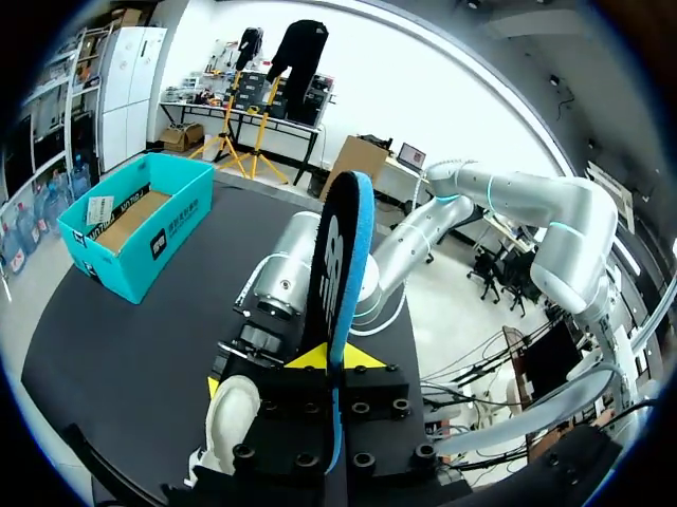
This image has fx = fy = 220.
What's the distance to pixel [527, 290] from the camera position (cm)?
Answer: 253.4
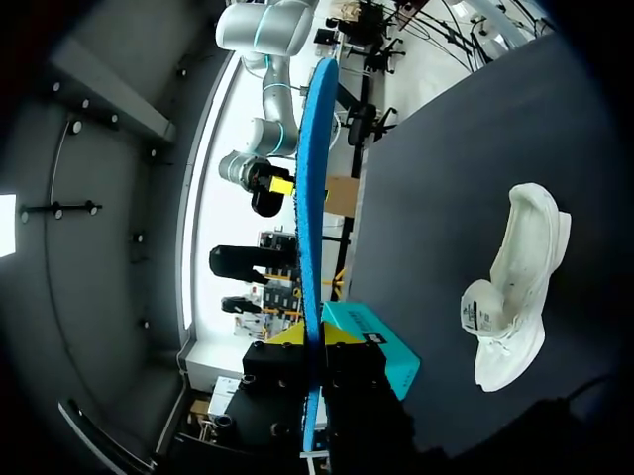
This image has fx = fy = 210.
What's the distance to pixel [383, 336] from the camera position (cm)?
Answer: 50.4
